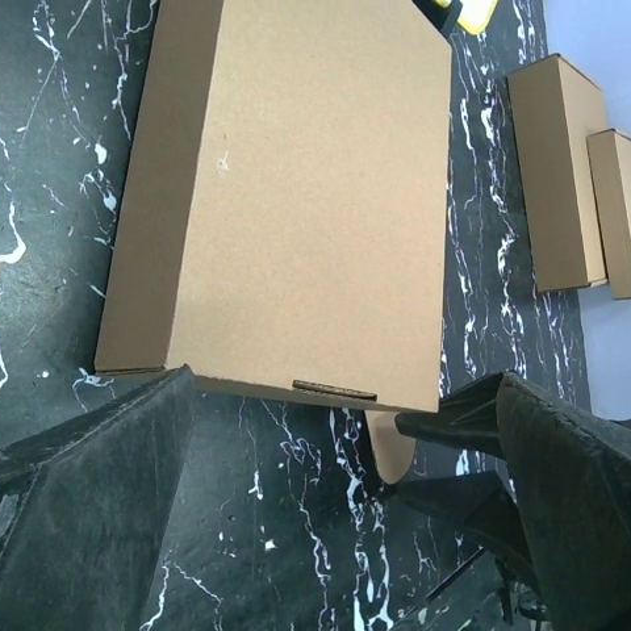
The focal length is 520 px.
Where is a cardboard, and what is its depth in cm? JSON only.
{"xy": [278, 268], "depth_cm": 22.6}
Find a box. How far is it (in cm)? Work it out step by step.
Position in the image: (556, 104)
Edges: (551, 56), (582, 285)
Apparent size = √((582 - 551)² + (285 - 56)²) = 231 px
True size ≈ 25.8 cm
Distance = focal length · true size / apparent size = 520 · 25.8 / 231 = 58.1 cm
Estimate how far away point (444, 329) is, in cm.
44.7
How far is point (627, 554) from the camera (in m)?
0.078
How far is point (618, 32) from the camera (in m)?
0.723
